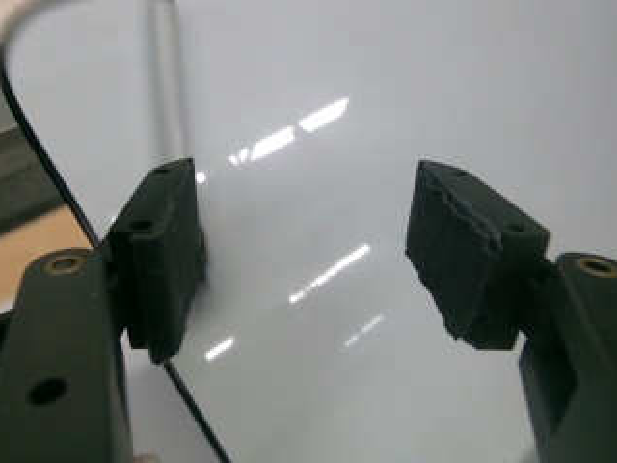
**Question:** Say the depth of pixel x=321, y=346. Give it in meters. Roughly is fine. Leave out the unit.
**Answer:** 0.19

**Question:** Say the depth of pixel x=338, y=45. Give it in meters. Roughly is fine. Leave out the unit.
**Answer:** 0.21

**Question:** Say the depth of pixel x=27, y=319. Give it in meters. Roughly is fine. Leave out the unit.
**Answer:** 0.06

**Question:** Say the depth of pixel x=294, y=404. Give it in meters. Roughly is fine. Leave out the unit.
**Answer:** 0.18

